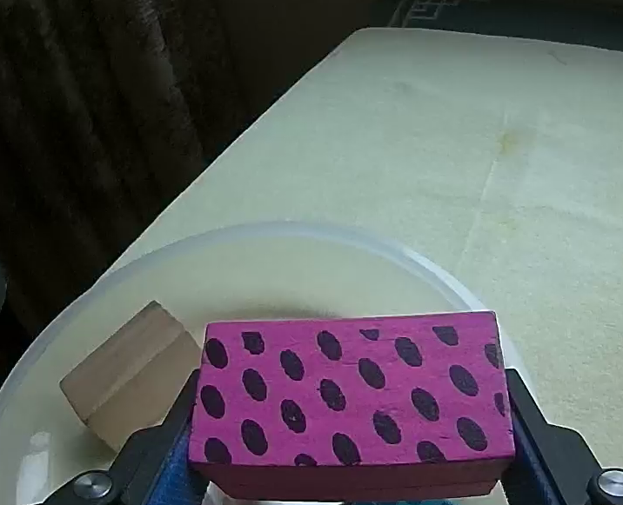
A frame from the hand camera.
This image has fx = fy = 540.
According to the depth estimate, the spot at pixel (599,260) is 0.246 m from the camera.
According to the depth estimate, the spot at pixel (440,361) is 0.101 m from the camera.
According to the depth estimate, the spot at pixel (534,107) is 0.353 m from the camera.
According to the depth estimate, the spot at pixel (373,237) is 0.272 m from the camera.
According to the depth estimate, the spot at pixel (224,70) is 0.753 m from the camera.
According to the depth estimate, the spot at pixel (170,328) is 0.225 m from the camera.
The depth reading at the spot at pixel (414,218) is 0.301 m.
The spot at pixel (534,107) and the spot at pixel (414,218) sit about 0.141 m from each other.
